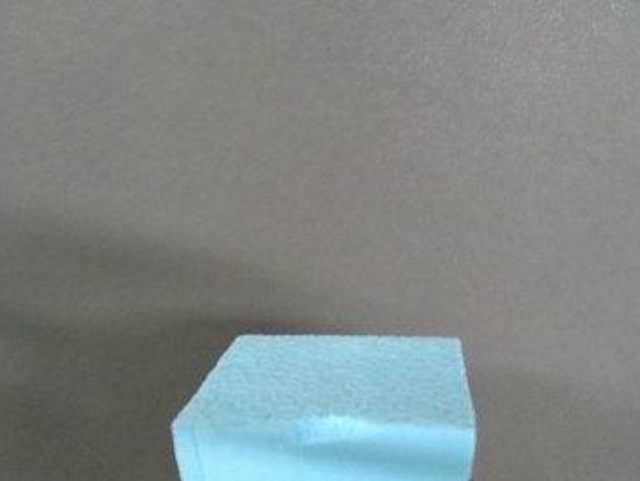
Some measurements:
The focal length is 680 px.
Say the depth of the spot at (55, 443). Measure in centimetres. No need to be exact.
26cm.
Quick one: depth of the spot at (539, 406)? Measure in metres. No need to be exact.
Roughly 0.27m from the viewpoint.
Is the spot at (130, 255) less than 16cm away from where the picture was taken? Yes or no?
No.
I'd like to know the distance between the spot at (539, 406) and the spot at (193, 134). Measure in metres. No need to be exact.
Somewhere around 0.17m.
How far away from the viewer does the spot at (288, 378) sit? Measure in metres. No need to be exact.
0.15m from the camera.
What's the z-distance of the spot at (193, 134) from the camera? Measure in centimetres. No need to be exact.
I'd estimate 25cm.
